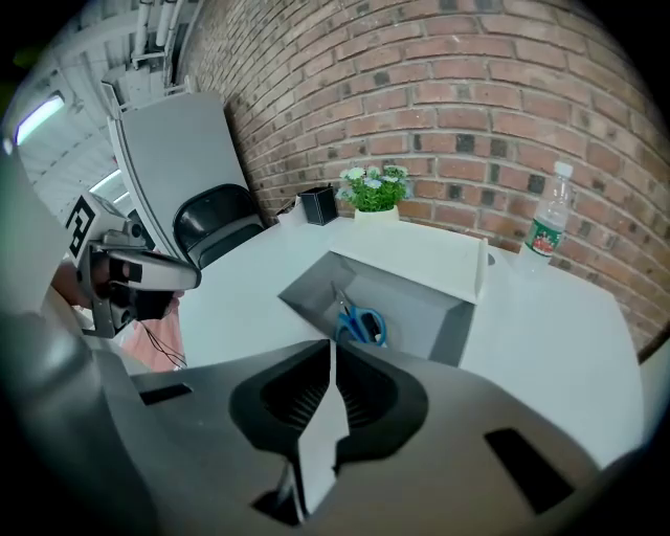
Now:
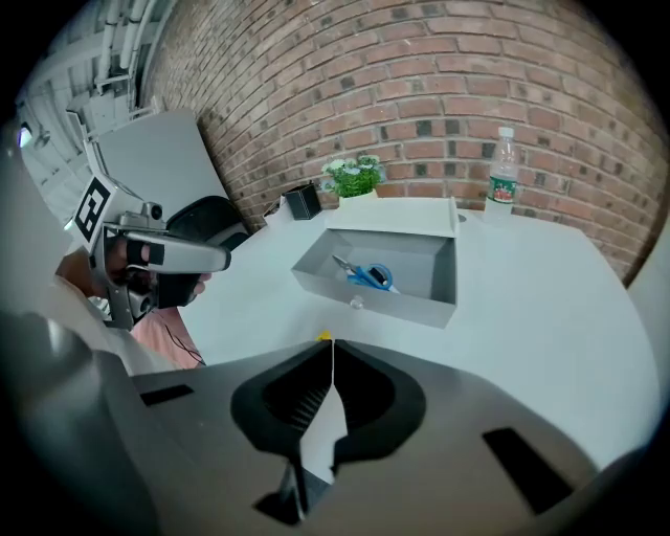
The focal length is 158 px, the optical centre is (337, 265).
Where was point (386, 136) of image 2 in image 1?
[420, 146]
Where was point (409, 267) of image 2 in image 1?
[412, 320]
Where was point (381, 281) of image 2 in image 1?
[373, 333]
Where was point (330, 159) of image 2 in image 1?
[352, 164]
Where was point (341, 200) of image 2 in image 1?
[357, 213]
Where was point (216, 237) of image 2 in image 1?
[231, 225]
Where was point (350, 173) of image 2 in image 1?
[369, 185]
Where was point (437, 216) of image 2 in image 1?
[459, 269]
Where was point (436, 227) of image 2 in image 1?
[455, 284]
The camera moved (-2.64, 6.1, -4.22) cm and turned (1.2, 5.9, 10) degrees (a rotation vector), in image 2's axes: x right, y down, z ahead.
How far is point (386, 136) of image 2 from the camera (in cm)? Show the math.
Match in image 1: (420, 146)
Lens distortion: too large to triangulate
Estimated depth: about 36.8 cm
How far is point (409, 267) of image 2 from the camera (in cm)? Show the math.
Match in image 1: (412, 320)
Lens distortion: too large to triangulate
Estimated depth: about 25.9 cm
